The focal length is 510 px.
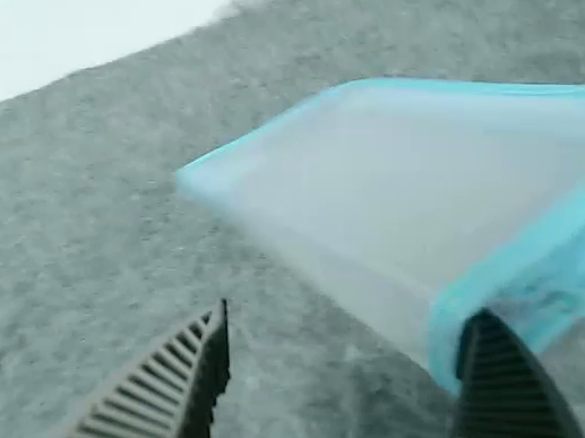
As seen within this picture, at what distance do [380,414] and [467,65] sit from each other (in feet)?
0.712

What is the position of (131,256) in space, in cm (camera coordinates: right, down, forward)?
(-9.1, 2.1, 28.8)

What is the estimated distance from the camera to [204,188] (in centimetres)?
30.6

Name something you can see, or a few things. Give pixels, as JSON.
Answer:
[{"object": "pouch", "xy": [409, 191]}]

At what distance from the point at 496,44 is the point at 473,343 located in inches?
10.63

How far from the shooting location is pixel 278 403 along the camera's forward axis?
0.712 ft

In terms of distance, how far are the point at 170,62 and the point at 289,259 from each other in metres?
0.221

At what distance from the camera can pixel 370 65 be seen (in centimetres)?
33.8

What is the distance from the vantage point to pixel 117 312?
267 mm

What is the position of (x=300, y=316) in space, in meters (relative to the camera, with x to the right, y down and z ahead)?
(0.004, 0.046, 0.239)

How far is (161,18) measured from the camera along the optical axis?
43.0cm

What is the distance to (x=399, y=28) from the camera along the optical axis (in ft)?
1.161

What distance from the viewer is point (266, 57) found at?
372 mm

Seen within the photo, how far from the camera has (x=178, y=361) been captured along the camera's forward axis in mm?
101

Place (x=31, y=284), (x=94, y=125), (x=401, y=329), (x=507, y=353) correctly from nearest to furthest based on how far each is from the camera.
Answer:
(x=507, y=353) < (x=401, y=329) < (x=31, y=284) < (x=94, y=125)

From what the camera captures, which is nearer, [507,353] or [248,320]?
[507,353]

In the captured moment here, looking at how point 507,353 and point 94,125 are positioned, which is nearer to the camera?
point 507,353

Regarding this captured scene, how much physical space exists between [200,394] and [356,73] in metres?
0.279
